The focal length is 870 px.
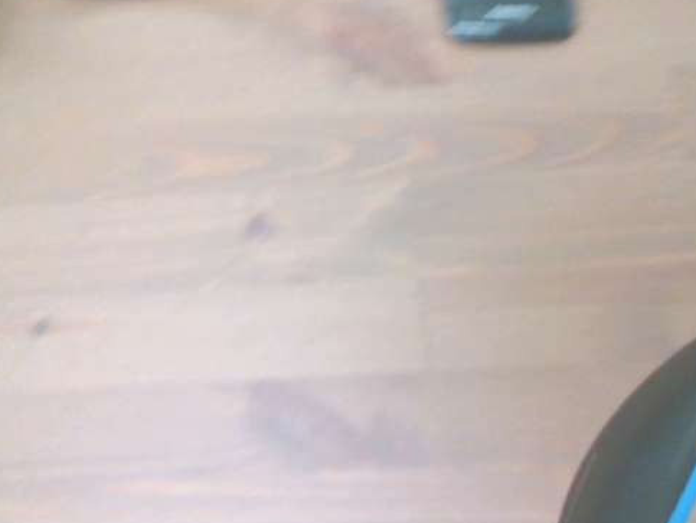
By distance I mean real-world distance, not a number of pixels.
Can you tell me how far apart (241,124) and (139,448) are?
0.155 meters

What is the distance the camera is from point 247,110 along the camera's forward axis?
406mm

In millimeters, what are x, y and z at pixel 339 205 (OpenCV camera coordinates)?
(-4, -26, 401)

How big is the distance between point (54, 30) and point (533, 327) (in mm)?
261

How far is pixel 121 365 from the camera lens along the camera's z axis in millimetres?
406

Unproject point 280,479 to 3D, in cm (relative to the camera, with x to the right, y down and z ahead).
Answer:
(-3.0, 9.8, 39.9)

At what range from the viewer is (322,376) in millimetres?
399

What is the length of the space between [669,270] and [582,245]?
39mm

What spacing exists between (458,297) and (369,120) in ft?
0.299

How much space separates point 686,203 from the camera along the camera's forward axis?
0.387 metres

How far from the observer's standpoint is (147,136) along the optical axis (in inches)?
16.12

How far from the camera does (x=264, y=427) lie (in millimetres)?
400

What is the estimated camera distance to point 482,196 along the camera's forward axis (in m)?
0.395

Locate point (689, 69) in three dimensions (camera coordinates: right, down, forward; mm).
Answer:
(154, -87, 390)

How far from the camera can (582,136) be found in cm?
39.2

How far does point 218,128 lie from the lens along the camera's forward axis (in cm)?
40.7

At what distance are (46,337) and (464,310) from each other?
19.2cm

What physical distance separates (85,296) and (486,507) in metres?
0.206
